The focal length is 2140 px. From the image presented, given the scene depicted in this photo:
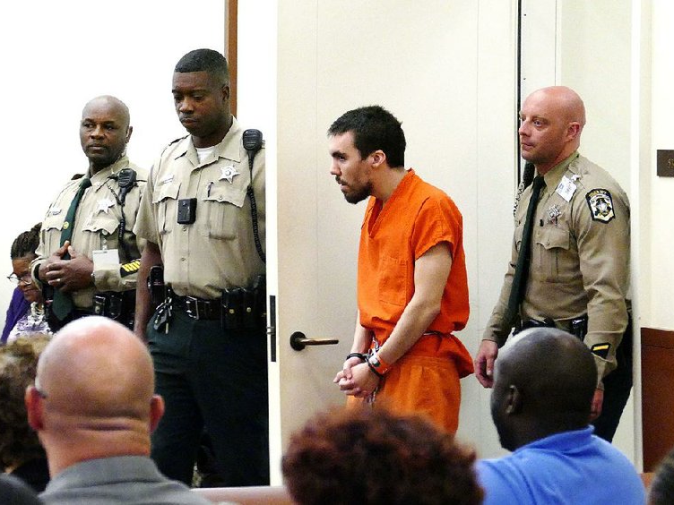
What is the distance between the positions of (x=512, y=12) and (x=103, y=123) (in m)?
2.08

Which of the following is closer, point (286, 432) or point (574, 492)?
point (574, 492)

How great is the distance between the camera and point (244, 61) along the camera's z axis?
990 cm

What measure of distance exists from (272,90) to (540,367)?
2957 millimetres

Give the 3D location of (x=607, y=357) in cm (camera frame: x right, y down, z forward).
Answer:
(80, 31, 632)

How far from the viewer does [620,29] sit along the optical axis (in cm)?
851

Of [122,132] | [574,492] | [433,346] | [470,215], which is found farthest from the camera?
[122,132]

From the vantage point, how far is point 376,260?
6.57 meters

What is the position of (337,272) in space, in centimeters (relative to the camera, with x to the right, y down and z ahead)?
(0, 7, 711)

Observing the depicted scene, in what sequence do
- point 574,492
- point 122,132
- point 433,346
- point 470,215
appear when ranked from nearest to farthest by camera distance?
point 574,492, point 433,346, point 470,215, point 122,132

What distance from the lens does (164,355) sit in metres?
7.10

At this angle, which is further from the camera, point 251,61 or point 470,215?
point 251,61

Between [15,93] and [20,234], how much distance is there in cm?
95

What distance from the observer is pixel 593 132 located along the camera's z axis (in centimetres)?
858

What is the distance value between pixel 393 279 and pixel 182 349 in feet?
2.98

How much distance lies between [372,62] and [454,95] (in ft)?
1.51

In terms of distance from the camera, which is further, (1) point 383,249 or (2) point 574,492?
(1) point 383,249

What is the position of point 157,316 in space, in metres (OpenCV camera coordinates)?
(-0.61, 0.22, 7.27)

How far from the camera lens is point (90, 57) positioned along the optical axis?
37.4 ft

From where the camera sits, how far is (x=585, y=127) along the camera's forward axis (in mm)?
8585

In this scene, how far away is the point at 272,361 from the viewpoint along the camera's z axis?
6688mm

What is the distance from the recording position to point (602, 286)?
636 centimetres

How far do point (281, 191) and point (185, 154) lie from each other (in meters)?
0.71
